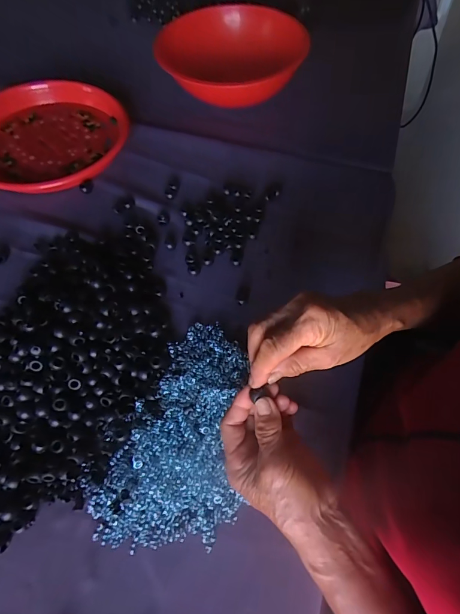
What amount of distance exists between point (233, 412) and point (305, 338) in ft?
0.303

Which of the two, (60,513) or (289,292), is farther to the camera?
(289,292)

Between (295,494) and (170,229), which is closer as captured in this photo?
(295,494)

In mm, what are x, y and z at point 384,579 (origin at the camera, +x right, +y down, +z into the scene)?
(120, 209, 255)

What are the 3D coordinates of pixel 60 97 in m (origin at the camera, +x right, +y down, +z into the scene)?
(-0.262, -0.332, 0.624)

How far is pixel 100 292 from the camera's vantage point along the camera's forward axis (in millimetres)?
421

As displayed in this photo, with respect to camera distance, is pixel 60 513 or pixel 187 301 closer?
pixel 60 513

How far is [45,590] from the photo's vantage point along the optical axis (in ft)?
1.065

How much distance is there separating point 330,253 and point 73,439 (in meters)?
0.367

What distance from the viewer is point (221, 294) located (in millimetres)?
444

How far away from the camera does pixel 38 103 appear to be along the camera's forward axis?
62.2cm

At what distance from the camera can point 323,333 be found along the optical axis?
267 millimetres

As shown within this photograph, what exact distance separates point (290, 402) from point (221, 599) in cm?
17.8

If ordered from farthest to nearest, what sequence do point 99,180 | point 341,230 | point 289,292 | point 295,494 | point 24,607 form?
point 99,180, point 341,230, point 289,292, point 24,607, point 295,494

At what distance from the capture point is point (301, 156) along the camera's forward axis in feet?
1.845

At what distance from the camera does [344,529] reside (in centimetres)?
26.3

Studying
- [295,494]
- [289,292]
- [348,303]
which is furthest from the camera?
[289,292]

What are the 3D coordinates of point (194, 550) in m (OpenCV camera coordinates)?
(-0.029, 0.216, 0.319)

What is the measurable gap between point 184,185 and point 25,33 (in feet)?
1.692

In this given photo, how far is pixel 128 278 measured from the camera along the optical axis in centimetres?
44.7

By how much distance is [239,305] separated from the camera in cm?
43.4

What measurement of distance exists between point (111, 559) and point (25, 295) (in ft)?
0.960

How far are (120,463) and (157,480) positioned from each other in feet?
0.137
